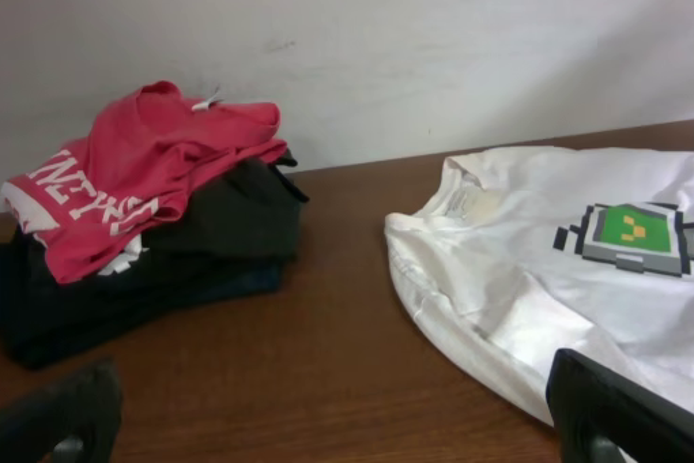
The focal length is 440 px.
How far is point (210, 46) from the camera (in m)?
0.550
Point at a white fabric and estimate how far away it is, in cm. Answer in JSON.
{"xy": [506, 298], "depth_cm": 33.3}
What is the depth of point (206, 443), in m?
0.278
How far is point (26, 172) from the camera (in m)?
0.619
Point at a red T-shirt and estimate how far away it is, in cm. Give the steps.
Location: (113, 185)
Opposite edges: (30, 232), (236, 105)
Span in pixels = √((236 - 30)² + (232 - 105)²) = 242 px
Physical span ≈ 20.9 cm
Distance from the camera = focal length · physical span / span in pixels = 440 · 20.9 / 242 = 38.0 cm
